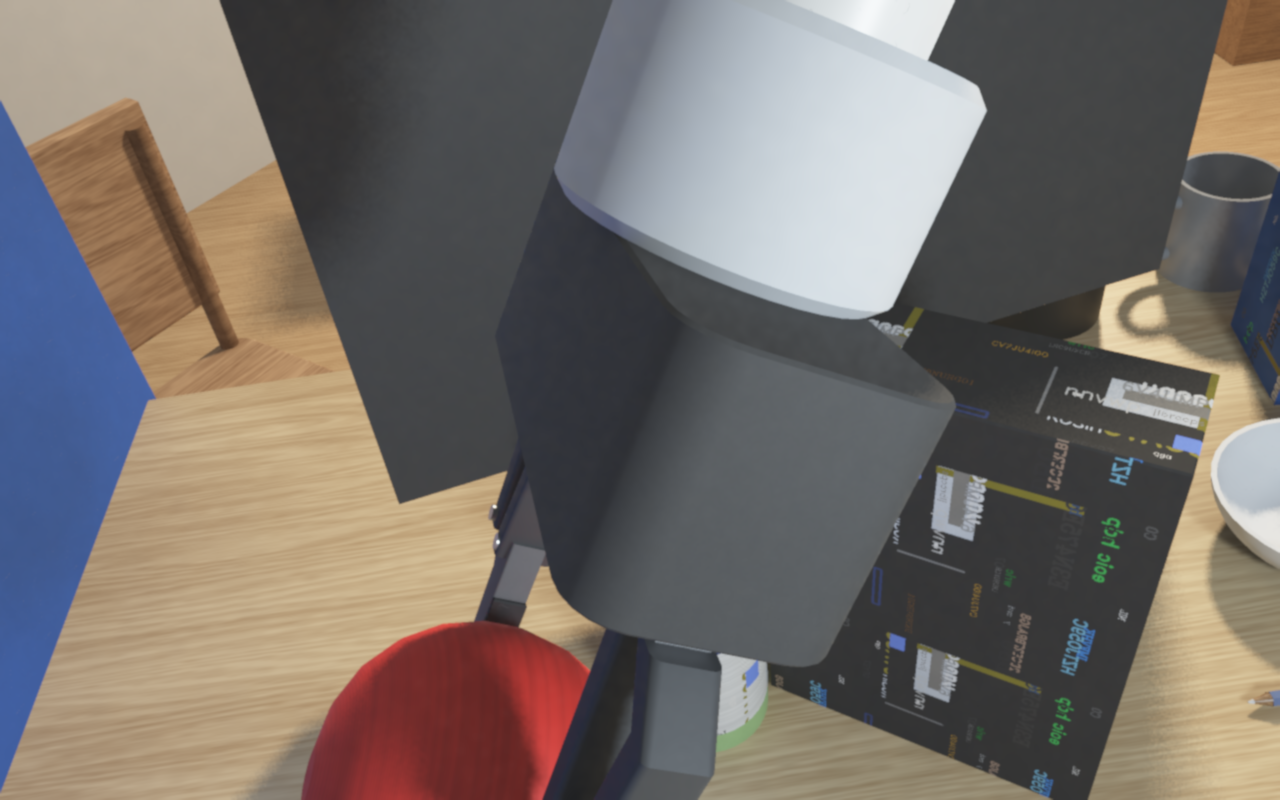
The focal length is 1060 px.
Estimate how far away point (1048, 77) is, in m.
0.565
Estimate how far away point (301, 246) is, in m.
2.739
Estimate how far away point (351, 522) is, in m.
0.692
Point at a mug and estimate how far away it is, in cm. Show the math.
Location: (1215, 223)
Edges: (1199, 290), (1236, 153)
Apparent span = √((1236 − 1199)² + (290 − 153)²) = 142 px
Real span ≈ 10.6 cm
Distance from the camera = focal length × real span / apparent span = 1060 × 10.6 / 142 = 79.1 cm
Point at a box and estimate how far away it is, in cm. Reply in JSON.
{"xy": [1019, 553], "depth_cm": 41.4}
